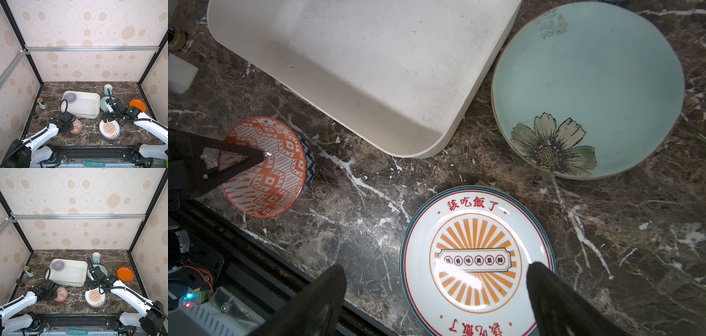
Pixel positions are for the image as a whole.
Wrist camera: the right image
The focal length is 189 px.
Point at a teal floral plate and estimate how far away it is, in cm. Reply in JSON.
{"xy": [587, 87], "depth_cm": 23.0}
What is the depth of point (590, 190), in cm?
22.8
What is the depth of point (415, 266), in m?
0.236
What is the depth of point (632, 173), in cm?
22.2
